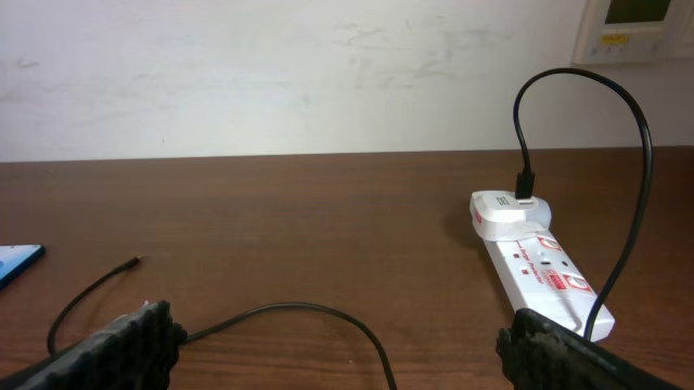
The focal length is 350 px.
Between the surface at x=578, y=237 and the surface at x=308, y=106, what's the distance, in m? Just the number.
0.427
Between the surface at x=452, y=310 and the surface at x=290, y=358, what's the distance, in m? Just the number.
0.146
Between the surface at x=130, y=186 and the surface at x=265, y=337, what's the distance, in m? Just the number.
0.396
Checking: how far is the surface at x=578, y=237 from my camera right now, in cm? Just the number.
39.0
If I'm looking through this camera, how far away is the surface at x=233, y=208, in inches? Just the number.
18.9
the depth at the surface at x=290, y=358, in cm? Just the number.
27.6
